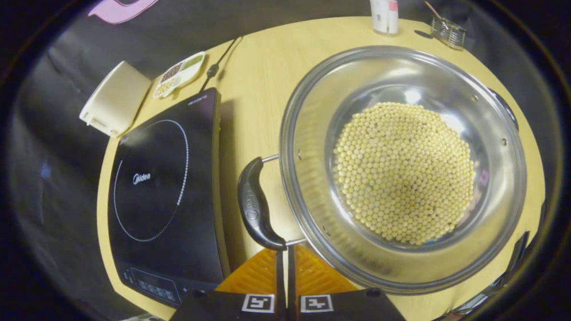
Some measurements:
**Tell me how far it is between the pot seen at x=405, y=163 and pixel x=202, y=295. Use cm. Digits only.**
22.0

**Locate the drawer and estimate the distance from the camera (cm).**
No drawer visible

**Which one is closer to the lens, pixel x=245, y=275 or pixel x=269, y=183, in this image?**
pixel x=245, y=275

